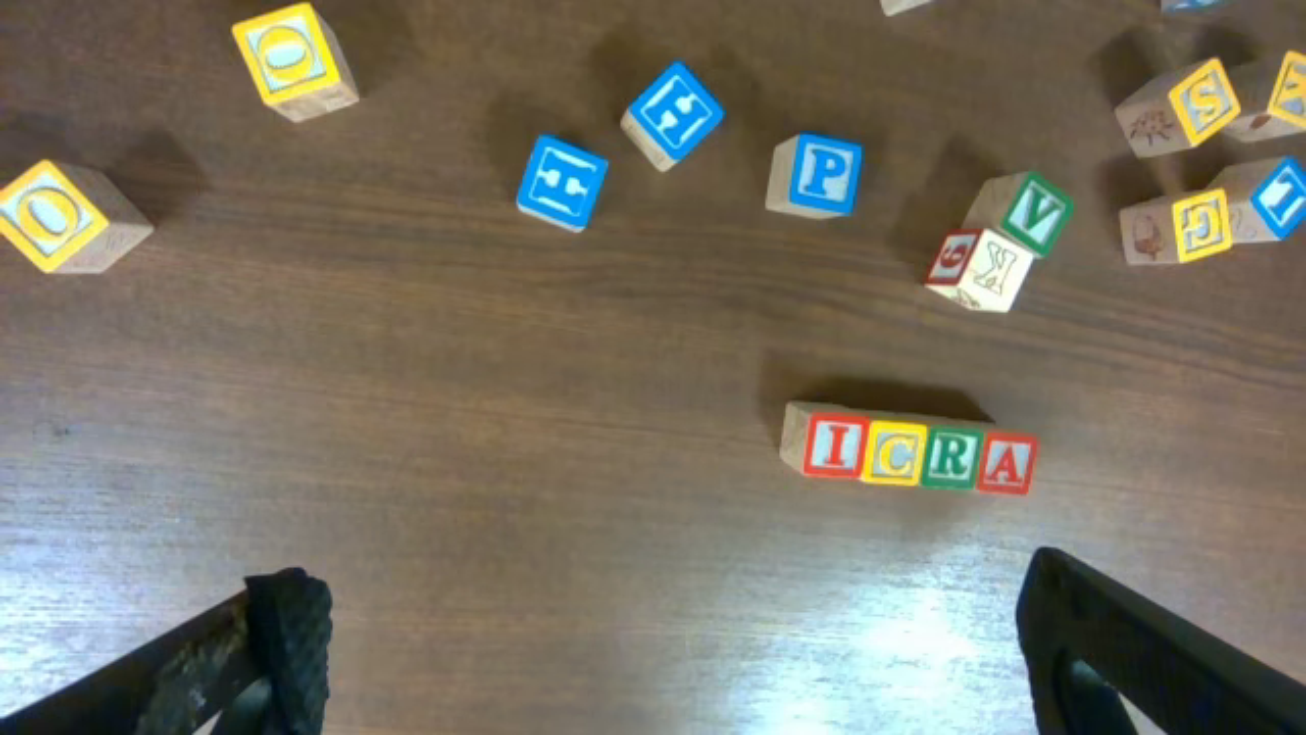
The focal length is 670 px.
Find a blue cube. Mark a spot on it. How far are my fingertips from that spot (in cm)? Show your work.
Where the fingertips would meet: at (647, 603), depth ≈ 9.5 cm
Blue cube: at (564, 170), depth ≈ 27.0 cm
Ahead = object depth - fingertip depth = 27.0 - 9.5 = 17.5 cm
Right of the fingertips ≈ -3.6 cm
Down from the fingertips ≈ -11.4 cm
Distance = √(ahead² + right² + down²) = √(17.5² + (-3.6)² + (-11.4)²) = 21.2 cm
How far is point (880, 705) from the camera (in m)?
0.36
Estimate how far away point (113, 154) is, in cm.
26.9
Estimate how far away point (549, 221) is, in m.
0.28
